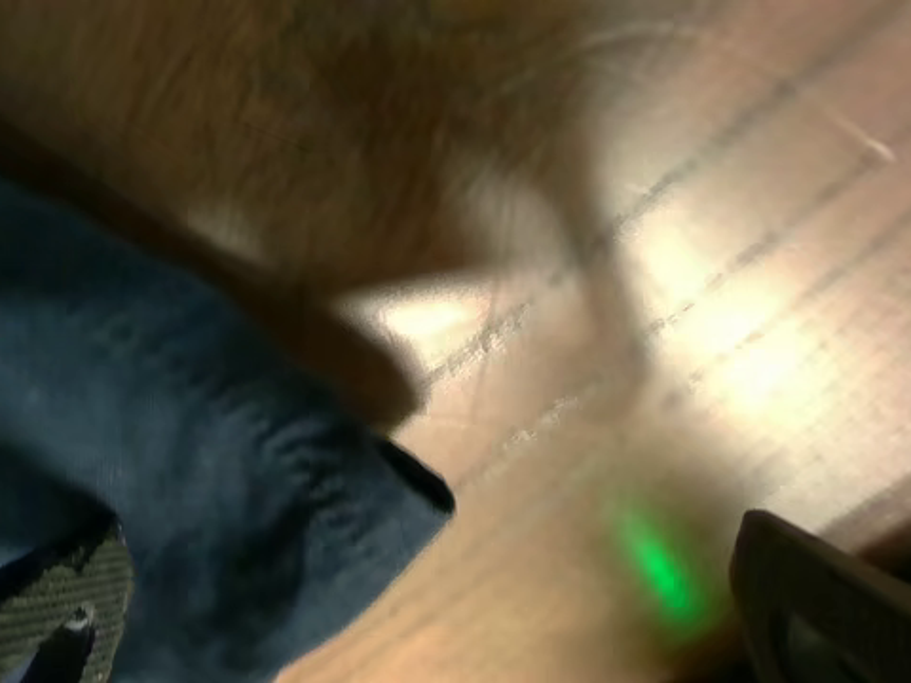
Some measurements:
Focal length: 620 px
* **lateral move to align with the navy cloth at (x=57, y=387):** 0.05 m left.
